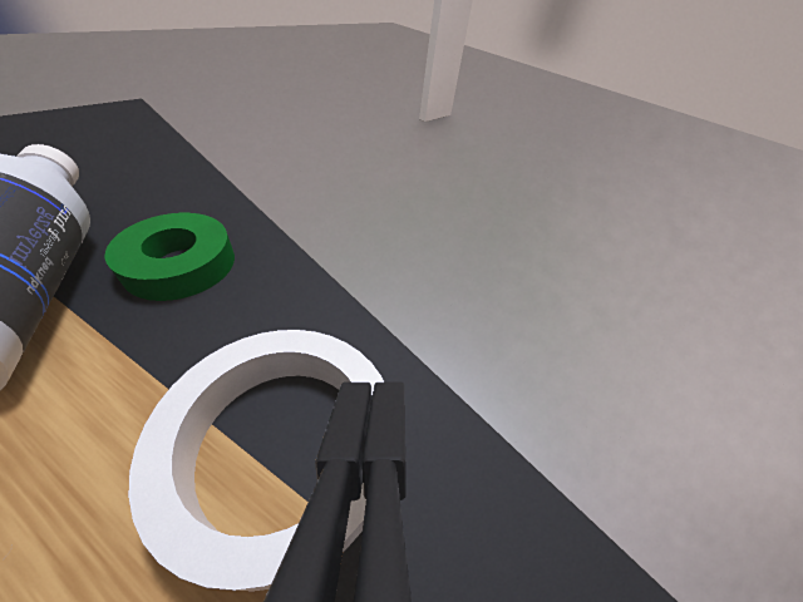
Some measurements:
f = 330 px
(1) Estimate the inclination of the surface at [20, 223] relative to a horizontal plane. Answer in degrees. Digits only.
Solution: 59
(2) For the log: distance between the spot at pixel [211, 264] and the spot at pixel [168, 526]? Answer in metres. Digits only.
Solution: 0.147
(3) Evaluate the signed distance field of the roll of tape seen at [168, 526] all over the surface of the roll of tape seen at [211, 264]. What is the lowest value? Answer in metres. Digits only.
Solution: 0.070
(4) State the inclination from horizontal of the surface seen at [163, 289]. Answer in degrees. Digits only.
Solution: 90
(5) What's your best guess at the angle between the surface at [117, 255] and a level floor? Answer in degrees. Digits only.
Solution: 0
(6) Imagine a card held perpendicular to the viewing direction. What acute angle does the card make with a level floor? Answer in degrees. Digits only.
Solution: 43
